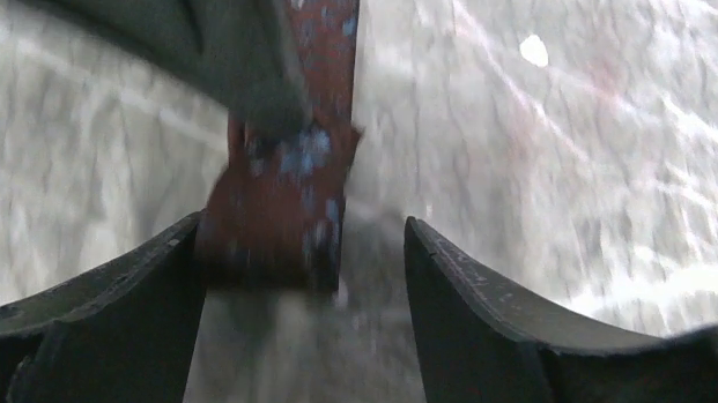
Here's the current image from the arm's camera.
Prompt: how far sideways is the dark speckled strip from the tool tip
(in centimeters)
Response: Probably 1 cm left.

